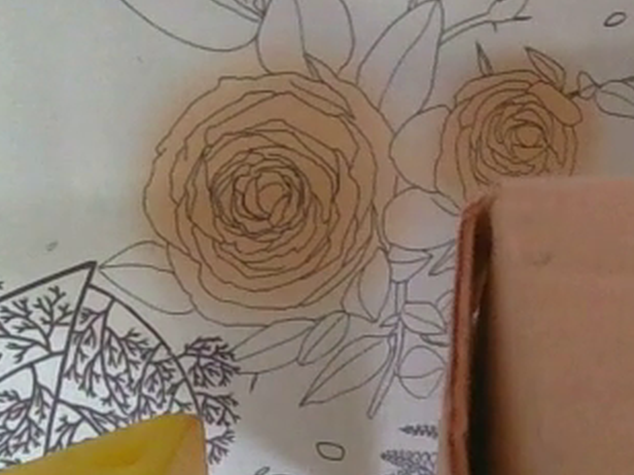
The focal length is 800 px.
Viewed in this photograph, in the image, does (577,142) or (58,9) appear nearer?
(58,9)

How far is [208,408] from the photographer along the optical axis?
13.3 centimetres

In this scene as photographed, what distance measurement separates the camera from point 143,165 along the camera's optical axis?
0.393ft

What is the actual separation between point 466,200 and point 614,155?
0.097 feet

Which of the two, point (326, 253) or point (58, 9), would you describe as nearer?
point (58, 9)

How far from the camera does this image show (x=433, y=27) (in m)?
0.126

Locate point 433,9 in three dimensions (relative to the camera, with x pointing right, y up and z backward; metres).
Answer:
(0.019, 0.036, -0.125)

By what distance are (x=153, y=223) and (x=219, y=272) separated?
0.52 inches

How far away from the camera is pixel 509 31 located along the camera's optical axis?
0.424 ft

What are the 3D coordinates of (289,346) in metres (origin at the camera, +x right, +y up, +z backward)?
(-0.005, -0.018, -0.134)

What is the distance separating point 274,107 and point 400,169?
0.93 inches

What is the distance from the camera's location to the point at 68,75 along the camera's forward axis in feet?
0.372

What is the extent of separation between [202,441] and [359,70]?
6.0 centimetres

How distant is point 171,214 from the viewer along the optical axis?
123mm

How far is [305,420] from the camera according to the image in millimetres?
139

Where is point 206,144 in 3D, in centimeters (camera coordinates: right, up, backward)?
(-1.7, 1.4, -12.1)

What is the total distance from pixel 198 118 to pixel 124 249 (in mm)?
23

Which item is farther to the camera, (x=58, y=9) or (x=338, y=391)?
(x=338, y=391)

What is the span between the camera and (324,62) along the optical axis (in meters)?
0.123

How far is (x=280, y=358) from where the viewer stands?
134 millimetres

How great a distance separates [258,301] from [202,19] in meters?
0.045
